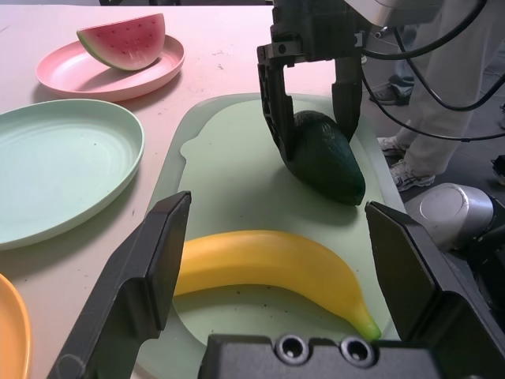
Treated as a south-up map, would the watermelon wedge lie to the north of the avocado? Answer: No.
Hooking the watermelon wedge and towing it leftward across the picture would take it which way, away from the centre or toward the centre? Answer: Away from the centre.
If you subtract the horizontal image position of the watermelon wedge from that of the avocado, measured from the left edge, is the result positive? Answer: Yes.
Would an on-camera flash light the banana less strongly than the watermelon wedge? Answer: No.
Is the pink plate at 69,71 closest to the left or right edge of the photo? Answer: Left.
